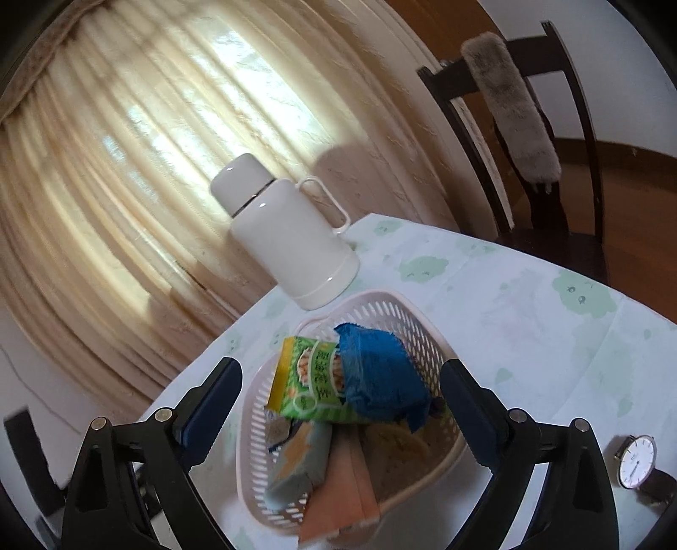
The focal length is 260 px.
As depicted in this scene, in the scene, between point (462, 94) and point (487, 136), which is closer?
point (462, 94)

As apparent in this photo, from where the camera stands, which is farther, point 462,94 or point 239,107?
point 239,107

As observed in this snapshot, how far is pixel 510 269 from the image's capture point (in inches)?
8.46

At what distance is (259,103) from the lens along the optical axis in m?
0.704

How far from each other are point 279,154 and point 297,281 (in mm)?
603

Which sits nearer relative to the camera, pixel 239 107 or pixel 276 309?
pixel 276 309

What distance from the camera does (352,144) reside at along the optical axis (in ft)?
2.863

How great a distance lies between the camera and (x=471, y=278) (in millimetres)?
242

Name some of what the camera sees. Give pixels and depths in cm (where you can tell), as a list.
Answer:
- watch (637, 463)
- dark wooden chair (550, 127)
- plain blue pack (377, 377): 14.6 cm

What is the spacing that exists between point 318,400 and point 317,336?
0.278 ft

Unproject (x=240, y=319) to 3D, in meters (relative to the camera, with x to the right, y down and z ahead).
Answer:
(-0.203, 0.067, 0.509)

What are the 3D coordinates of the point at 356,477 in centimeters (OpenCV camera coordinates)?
(0.9, 9.5, 10.5)

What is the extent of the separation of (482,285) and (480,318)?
4.0cm

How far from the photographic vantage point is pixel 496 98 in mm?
373

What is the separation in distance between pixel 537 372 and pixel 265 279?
941 millimetres

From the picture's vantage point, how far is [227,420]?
0.326 metres

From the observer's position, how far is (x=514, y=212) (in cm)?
124.6

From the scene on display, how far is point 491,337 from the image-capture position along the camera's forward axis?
0.601 ft
